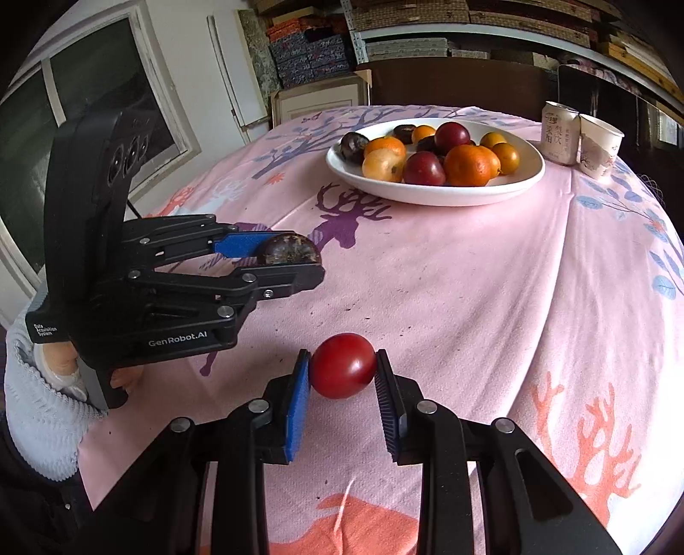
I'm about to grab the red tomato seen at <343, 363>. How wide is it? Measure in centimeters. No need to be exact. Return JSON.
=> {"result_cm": 3}
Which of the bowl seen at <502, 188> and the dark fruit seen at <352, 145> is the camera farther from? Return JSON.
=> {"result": "dark fruit"}
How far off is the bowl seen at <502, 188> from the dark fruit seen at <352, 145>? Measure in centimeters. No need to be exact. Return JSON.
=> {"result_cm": 18}
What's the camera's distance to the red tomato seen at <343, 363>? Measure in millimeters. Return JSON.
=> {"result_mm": 106}
